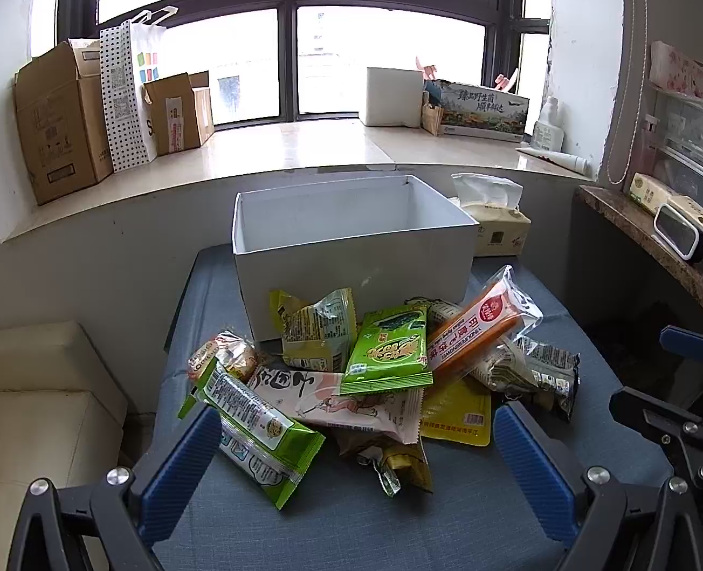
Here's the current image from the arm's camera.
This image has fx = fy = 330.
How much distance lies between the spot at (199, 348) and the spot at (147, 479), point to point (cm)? around 35.2 cm
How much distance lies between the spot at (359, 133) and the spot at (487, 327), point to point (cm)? around 66.8 cm
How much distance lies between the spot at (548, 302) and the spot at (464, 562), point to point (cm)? around 40.5 cm
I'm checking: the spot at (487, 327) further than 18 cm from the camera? yes
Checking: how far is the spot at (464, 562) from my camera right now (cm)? around 19.1 cm
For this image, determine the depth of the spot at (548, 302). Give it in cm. around 46.3 cm
